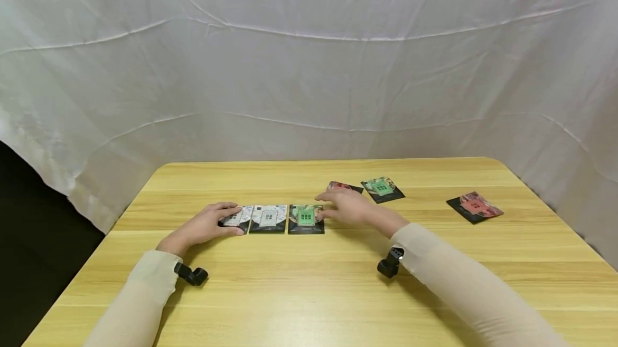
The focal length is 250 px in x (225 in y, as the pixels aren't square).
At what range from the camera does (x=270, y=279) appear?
1.556 feet

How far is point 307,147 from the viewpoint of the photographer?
75.3cm

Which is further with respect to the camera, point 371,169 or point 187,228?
point 371,169

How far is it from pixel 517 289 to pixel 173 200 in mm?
751

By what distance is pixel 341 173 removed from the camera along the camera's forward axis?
717mm

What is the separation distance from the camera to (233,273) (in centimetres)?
48.7

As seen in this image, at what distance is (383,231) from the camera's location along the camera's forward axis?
0.46 meters

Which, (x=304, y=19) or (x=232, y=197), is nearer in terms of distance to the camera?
(x=304, y=19)

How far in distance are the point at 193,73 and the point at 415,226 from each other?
0.60 m

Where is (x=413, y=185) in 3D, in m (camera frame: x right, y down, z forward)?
(0.273, 0.034, 0.672)

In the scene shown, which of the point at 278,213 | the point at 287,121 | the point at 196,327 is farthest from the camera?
the point at 287,121

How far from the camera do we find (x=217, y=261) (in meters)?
0.51

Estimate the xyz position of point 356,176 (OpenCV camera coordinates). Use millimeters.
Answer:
(132, 8, 709)

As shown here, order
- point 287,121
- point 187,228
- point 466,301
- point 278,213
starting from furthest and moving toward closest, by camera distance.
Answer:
1. point 287,121
2. point 278,213
3. point 187,228
4. point 466,301

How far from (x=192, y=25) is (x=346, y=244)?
605 mm

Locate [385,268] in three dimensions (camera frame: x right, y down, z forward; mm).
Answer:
(133, 180, 444)

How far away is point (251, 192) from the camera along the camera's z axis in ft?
2.20

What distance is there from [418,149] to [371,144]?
0.14m

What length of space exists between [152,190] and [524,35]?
944 mm

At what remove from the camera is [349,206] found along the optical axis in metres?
0.49

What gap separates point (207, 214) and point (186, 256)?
0.11 m

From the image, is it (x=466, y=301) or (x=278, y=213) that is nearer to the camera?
(x=466, y=301)

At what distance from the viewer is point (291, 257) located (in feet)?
1.68
